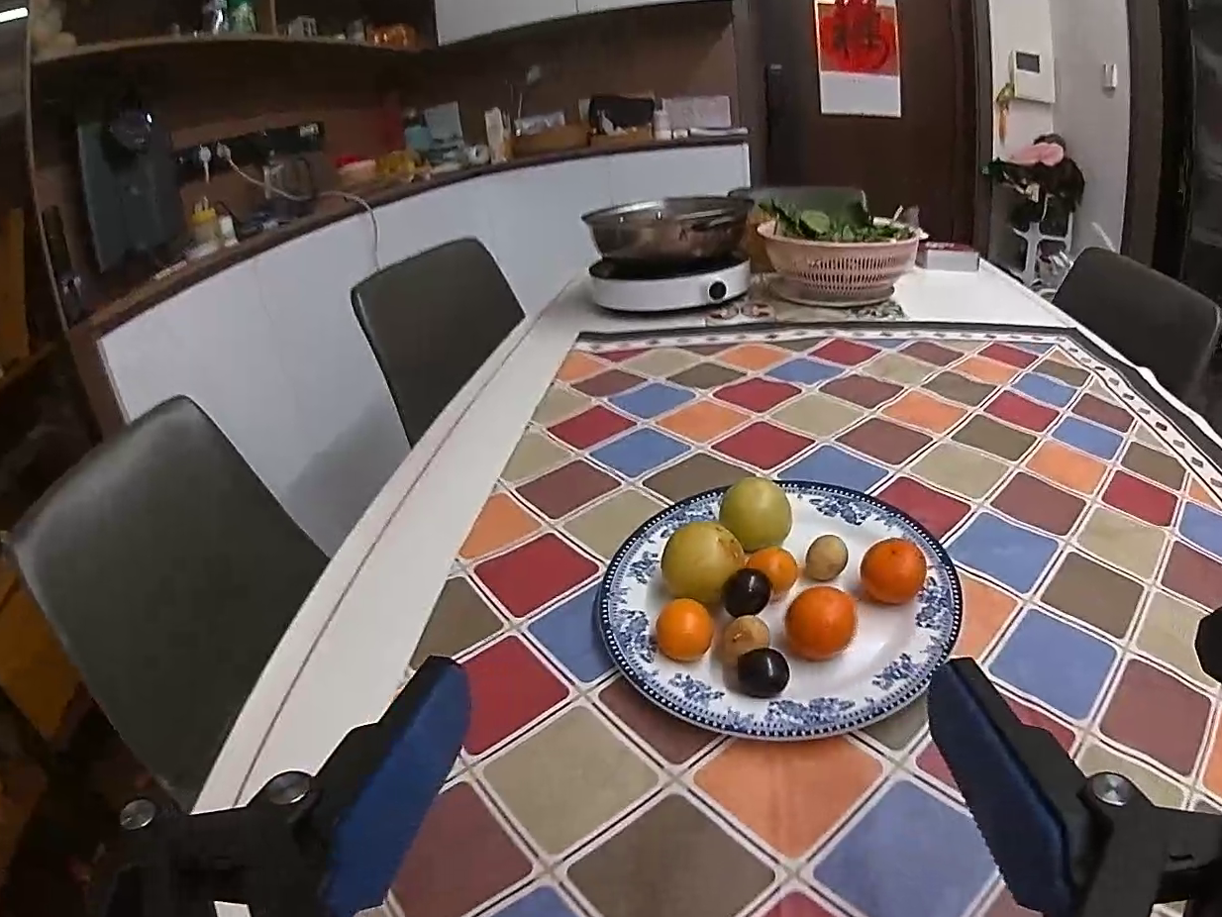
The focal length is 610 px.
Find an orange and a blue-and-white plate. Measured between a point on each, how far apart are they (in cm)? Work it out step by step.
Orange: at (818, 621), depth: about 31.0 cm
Blue-and-white plate: at (895, 653), depth: about 31.3 cm
Difference in the image plane: about 4.9 cm
Depth difference = 31.3 - 31.0 = 0.3 cm
Straight-line distance = sqrt(difference in the image plane^2 + depth difference^2) = sqrt(4.9^2 + 0.3^2) = 4.9 cm
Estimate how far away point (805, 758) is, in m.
0.273
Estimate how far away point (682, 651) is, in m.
0.316
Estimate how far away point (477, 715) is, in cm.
30.5
